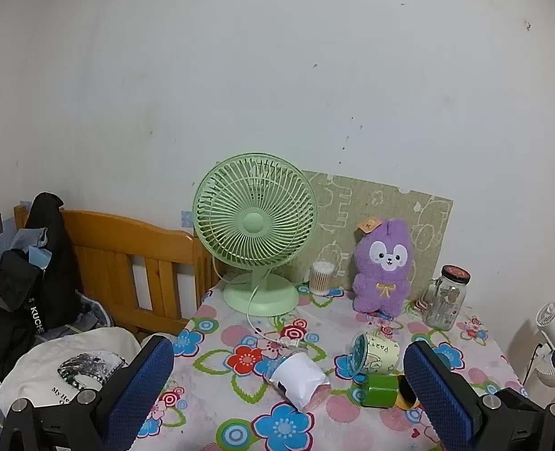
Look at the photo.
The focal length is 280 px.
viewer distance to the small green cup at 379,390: 0.32 m
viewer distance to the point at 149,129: 0.66 m
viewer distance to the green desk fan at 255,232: 0.46 m
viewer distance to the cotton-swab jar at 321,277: 0.65 m
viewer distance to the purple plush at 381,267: 0.57 m
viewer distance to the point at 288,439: 0.28 m
